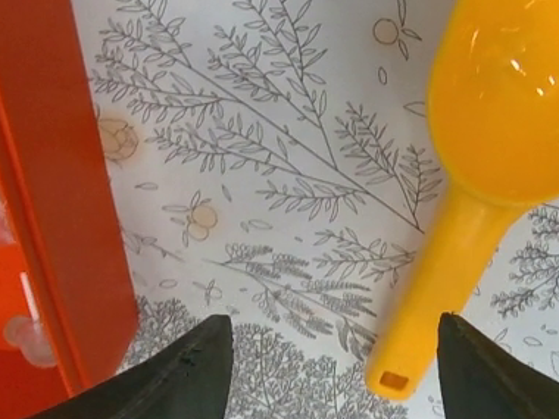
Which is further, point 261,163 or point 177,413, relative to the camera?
point 261,163

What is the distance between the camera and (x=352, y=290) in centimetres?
24.0

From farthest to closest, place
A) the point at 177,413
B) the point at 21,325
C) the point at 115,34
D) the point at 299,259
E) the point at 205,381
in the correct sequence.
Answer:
the point at 21,325
the point at 299,259
the point at 115,34
the point at 205,381
the point at 177,413

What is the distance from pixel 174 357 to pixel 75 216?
10.7cm

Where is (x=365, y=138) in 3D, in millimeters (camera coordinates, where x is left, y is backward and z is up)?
(-31, -210, 25)

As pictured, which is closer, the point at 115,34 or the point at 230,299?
the point at 115,34

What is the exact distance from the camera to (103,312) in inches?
8.80

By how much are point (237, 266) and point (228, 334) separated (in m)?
0.095

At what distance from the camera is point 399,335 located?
0.714ft

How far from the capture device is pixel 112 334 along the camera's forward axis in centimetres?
23.1

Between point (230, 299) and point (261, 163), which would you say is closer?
point (261, 163)

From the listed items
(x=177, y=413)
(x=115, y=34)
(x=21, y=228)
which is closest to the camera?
(x=177, y=413)

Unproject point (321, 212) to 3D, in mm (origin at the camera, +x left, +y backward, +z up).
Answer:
(-17, -225, -1)

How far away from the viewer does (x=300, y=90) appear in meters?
0.205

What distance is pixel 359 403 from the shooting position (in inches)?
10.63

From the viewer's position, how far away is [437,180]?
0.702ft

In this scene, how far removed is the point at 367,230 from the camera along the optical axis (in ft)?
0.744

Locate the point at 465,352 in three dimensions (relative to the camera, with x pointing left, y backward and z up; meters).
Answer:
(-0.037, -0.111, -0.028)

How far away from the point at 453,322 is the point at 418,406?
155 millimetres

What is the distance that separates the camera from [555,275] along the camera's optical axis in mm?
226

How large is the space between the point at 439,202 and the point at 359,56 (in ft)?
0.205

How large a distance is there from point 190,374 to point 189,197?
12.8cm

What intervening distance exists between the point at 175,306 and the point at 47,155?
9.4cm
